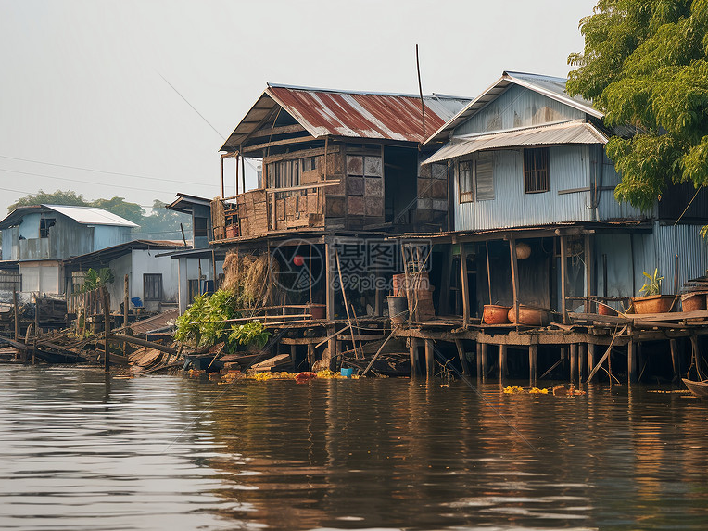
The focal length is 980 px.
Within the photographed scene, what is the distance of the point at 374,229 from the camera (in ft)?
97.9

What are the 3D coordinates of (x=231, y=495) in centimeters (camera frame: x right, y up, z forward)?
(-120, -225, 963)

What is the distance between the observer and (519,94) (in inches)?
1059

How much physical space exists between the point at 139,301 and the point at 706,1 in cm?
3265

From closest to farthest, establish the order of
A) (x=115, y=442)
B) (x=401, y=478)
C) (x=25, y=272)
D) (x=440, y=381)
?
(x=401, y=478)
(x=115, y=442)
(x=440, y=381)
(x=25, y=272)

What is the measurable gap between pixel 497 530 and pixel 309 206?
72.6ft

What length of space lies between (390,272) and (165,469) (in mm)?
19406

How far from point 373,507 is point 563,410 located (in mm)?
9052

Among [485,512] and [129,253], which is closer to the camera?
[485,512]

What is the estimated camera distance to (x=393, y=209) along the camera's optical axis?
31.6 m

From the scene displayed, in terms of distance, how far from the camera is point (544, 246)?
88.0 ft

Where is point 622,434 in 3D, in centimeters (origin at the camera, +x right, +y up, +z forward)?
(383, -241, 1404)

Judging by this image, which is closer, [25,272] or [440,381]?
[440,381]

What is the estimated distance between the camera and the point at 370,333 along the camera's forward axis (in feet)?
93.2

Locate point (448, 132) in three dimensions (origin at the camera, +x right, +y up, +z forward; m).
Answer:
(2.78, 3.92, 29.04)

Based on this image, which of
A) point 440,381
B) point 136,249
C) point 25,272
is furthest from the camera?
point 25,272

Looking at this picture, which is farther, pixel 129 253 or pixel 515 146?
pixel 129 253

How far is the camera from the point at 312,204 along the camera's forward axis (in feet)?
97.2

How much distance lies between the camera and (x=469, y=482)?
10.2 metres

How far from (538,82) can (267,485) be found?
19001mm

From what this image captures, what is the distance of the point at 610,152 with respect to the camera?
22600 mm

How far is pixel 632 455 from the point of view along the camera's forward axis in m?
12.1

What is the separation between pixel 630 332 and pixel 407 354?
25.6ft
